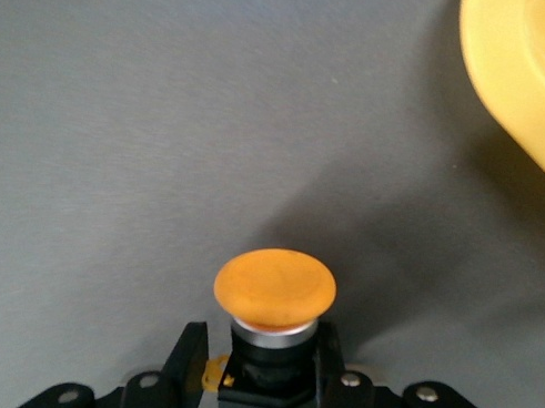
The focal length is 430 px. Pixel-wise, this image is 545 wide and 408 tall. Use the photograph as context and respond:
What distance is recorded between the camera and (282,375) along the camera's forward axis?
136mm

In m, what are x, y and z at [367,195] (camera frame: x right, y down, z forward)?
(0.034, -0.003, 0.152)

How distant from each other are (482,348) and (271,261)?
3.60 inches

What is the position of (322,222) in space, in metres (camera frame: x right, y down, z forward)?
(0.018, 0.007, 0.158)

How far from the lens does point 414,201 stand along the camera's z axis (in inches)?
5.91

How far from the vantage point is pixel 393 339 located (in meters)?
0.168

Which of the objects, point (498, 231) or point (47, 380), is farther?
point (47, 380)

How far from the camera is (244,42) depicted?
0.467 feet

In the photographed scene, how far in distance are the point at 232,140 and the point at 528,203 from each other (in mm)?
104

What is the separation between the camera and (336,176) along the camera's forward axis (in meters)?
0.152

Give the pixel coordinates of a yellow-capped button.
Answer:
(274, 288)

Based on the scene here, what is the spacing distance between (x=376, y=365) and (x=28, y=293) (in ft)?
0.497

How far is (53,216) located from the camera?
17.4cm

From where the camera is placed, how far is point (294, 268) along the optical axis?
0.140 metres

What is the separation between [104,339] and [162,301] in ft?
0.118

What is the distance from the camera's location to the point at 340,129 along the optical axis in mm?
146

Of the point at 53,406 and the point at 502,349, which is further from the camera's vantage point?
the point at 502,349
